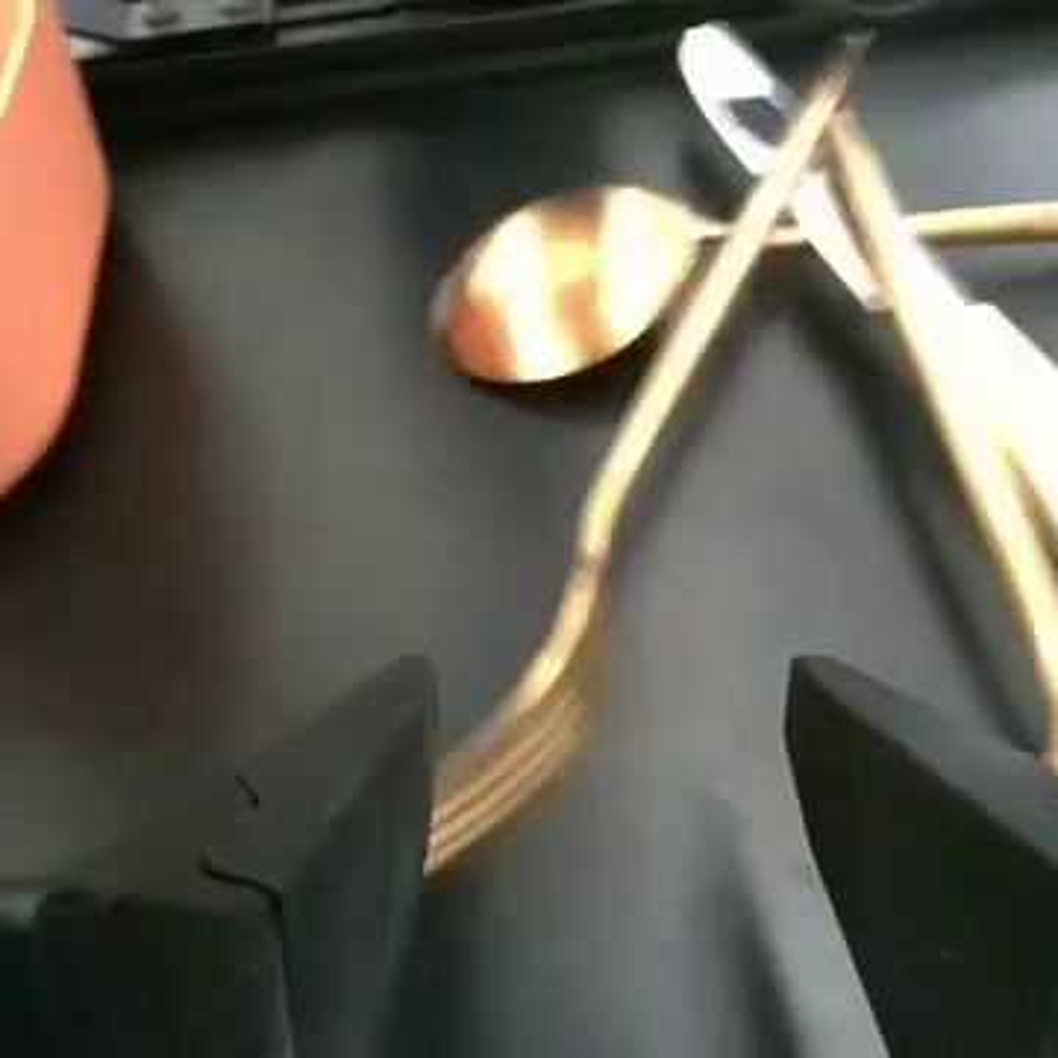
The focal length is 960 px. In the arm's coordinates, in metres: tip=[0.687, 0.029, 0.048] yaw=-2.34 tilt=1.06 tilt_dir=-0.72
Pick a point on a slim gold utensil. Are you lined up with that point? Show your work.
Slim gold utensil: at (521, 747)
Where the gripper would land, going straight down: (623, 788)
Error right in the image: about -0.014 m
Error up in the image: about 0.006 m
Image right, in the arm's axes = (cos(yaw), sin(yaw)) = (cos(-2.34), sin(-2.34)) = (-0.696, -0.718)
Image up, in the arm's axes = (-sin(yaw), cos(yaw)) = (0.718, -0.696)
Move = error right * image right + error up * image up = -0.014 * (-0.696, -0.718) + 0.006 * (0.718, -0.696) = (0.014, 0.006) m
New position = tip + move = (0.687, 0.029) + (0.014, 0.006) = (0.701, 0.035) m
Distance to move = sqrt(0.014^2 + 0.006^2) = 0.015 m
Lined up (within 0.02 m)? 0.015 < 0.02, so yes
